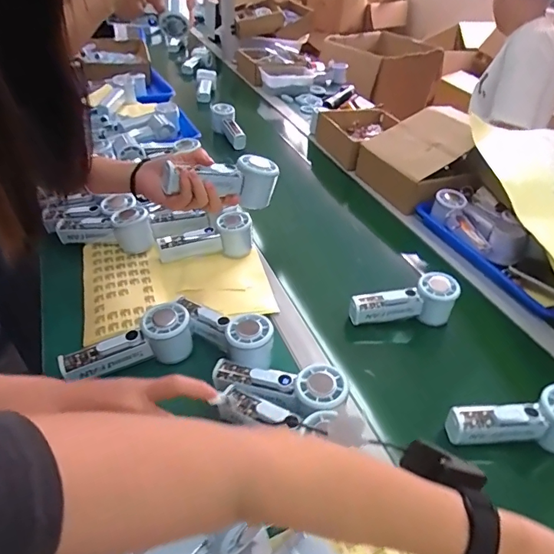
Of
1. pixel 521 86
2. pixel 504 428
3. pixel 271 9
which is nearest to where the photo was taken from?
pixel 504 428

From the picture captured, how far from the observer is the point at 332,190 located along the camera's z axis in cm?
112.4

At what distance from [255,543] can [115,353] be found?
258mm

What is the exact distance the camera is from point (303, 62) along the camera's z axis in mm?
1457

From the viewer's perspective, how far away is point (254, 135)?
143.7 centimetres

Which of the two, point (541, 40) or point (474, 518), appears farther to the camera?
point (541, 40)

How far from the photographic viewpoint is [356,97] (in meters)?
1.45

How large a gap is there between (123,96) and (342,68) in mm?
771

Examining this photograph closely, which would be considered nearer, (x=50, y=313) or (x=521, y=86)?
(x=50, y=313)

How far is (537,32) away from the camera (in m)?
1.15

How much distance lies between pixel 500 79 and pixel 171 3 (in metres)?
0.94

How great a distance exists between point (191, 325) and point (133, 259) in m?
0.19

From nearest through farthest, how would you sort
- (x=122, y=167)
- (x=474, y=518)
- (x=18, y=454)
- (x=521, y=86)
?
1. (x=18, y=454)
2. (x=474, y=518)
3. (x=122, y=167)
4. (x=521, y=86)

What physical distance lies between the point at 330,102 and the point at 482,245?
728 millimetres

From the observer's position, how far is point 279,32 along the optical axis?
5.280 feet

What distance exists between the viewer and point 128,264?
674mm

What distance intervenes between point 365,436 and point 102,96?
1101 millimetres

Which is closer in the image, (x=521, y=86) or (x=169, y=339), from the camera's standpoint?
(x=169, y=339)

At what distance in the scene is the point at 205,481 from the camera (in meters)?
0.27

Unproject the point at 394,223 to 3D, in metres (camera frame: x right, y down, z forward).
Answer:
(0.264, -0.120, 0.968)

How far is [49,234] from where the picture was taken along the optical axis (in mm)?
725

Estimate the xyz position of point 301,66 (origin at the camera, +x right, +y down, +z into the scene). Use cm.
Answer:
(8.0, -68.4, 140.1)

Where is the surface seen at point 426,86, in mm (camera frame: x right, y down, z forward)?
(694, -886, 1995)
